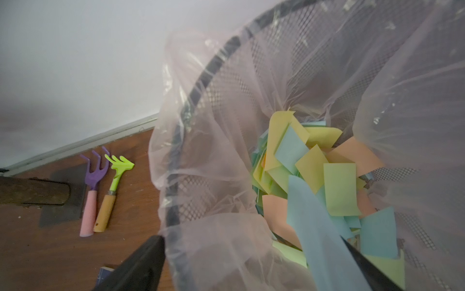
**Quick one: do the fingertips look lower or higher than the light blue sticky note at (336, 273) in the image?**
higher

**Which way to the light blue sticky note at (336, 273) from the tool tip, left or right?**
right

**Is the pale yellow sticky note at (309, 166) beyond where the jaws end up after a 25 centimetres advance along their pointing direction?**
no

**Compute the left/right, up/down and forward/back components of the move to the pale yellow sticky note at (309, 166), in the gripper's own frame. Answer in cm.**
right by 11 centimetres, down by 5 centimetres, forward by 14 centimetres

